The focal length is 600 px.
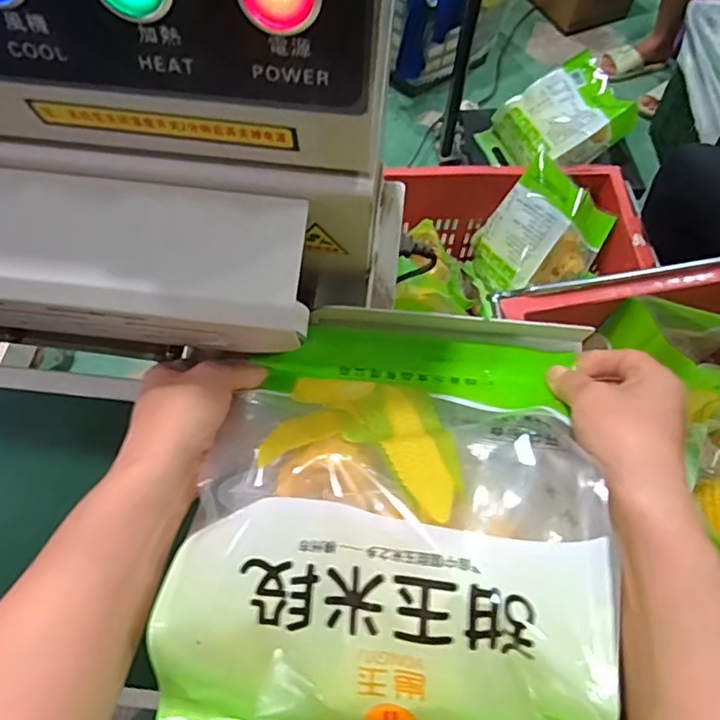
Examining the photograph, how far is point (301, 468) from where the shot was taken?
303 mm

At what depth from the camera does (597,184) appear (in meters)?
1.201

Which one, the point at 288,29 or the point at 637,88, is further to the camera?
the point at 637,88

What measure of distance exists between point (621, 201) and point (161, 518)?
1115 mm

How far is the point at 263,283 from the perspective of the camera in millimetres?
293

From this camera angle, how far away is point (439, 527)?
28.4 cm

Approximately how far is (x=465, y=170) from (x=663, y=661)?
1.035 meters

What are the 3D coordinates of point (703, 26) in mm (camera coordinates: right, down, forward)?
(814, -790, 1416)

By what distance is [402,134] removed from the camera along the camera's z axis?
1.678 m

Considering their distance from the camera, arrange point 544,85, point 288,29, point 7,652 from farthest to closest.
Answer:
point 544,85, point 7,652, point 288,29

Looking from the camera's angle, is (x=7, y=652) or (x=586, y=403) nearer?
(x=7, y=652)

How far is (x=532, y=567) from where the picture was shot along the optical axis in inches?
10.97

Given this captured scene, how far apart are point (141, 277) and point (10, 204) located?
0.274 ft

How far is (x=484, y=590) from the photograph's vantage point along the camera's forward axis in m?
0.266

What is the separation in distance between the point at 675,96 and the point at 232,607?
178.9cm

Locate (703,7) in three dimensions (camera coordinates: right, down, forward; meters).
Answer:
(0.823, -0.844, 1.434)

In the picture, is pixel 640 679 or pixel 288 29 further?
pixel 640 679

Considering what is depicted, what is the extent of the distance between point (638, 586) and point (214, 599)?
0.206m

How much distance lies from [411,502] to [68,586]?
0.166m

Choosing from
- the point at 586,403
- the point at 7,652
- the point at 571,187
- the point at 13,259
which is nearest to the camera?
the point at 7,652

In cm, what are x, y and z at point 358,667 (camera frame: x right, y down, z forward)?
(-0.1, 14.1, 27.5)

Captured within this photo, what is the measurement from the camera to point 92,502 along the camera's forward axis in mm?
303

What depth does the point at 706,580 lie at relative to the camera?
10.64 inches
